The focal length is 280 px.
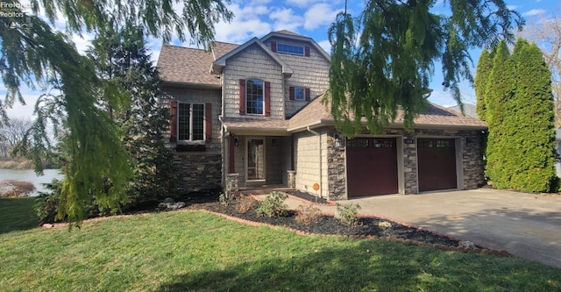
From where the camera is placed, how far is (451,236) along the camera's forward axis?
5227mm

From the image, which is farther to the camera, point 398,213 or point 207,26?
point 398,213

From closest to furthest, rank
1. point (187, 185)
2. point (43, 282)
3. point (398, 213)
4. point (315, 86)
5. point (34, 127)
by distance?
point (34, 127) → point (43, 282) → point (398, 213) → point (187, 185) → point (315, 86)

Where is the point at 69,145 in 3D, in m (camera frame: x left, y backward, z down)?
(1.69, -2.23, -0.01)

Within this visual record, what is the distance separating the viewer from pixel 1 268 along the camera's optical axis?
4441 mm

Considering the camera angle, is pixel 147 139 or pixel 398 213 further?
pixel 147 139

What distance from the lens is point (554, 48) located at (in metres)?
21.3

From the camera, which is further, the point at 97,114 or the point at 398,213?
the point at 398,213

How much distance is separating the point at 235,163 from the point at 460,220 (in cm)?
869

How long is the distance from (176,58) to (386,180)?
1148 centimetres

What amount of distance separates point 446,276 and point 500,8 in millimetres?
2970

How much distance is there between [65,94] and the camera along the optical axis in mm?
2287

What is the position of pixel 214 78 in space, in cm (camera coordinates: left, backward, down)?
(311, -1309, -318)

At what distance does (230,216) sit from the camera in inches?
292

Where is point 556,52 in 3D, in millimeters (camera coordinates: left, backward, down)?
(-21000, -21203, -7145)

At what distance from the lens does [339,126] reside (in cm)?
357

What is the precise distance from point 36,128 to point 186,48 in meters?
14.5

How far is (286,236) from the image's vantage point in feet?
17.6

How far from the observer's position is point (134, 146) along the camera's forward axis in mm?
9289

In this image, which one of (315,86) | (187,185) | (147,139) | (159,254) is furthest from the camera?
(315,86)

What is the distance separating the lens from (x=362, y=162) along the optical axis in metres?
10.1

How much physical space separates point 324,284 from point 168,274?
219 cm

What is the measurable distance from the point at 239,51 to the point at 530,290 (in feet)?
37.9
